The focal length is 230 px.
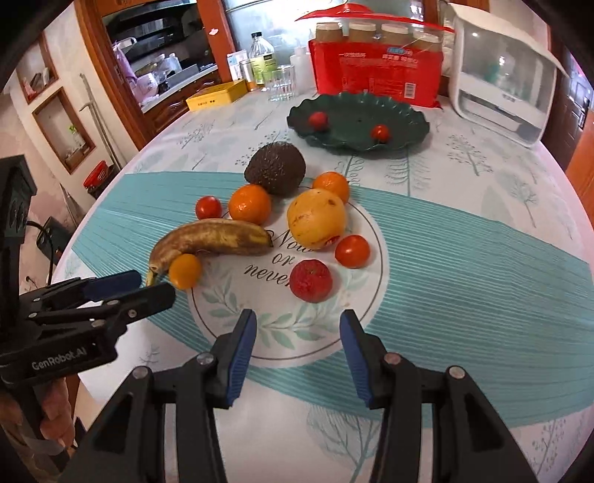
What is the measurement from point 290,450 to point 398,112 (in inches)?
19.79

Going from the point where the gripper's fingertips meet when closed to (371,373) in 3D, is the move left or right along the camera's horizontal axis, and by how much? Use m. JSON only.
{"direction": "right", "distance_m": 0.025}

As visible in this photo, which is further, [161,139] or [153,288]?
[161,139]

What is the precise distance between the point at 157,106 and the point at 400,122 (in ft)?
4.893

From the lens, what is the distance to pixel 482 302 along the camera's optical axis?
157 millimetres

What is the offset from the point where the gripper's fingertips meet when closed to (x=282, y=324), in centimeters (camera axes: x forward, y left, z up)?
(5.2, 1.4, -2.1)

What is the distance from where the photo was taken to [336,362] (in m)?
0.158

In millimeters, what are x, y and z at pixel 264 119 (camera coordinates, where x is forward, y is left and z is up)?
(401, 68, 277)

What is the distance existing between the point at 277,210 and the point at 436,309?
0.192 m

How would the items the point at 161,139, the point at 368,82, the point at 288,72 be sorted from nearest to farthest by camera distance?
the point at 368,82 → the point at 288,72 → the point at 161,139

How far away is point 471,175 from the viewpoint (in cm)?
24.2

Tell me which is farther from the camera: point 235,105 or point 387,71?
point 235,105

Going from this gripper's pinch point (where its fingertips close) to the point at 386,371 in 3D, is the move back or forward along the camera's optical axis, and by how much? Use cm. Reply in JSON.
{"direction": "back", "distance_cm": 5.8}

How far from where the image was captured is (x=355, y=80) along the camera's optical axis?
37.1 centimetres

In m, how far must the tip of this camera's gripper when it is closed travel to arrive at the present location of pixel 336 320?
0.058

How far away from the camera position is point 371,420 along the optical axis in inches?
5.07

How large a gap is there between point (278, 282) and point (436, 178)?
240 millimetres

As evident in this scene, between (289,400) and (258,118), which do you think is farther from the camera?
(258,118)

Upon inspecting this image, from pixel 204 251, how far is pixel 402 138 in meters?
0.315

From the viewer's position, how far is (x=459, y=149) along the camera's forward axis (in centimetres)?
27.6

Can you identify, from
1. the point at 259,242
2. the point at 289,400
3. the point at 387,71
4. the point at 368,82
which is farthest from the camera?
the point at 368,82

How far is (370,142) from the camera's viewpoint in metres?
0.292

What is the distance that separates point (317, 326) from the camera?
0.176 m

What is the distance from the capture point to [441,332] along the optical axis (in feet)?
0.503

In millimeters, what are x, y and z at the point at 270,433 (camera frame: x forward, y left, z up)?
(133, 21, -136)

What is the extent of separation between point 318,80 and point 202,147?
1.004ft

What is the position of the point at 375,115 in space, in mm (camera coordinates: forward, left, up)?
(341, -143, 257)
